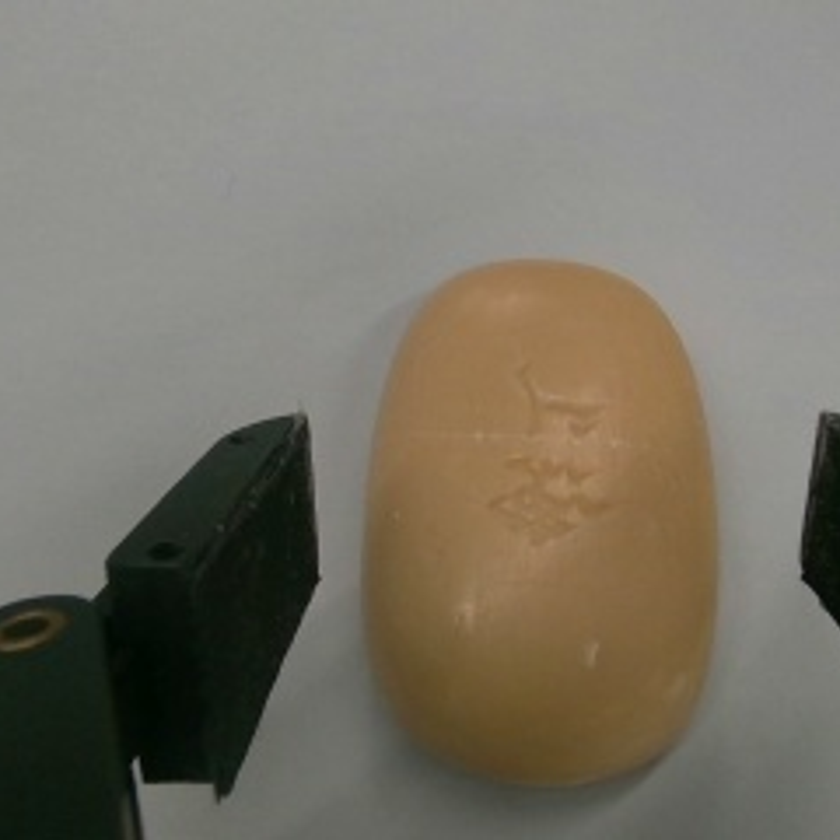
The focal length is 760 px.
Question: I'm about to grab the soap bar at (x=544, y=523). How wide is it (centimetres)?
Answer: 5.4cm.

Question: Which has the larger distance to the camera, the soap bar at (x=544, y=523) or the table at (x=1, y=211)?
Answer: The table.

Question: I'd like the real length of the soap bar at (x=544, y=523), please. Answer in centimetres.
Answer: 8.8cm.

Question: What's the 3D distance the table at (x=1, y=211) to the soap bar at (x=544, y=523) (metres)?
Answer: 0.147m.

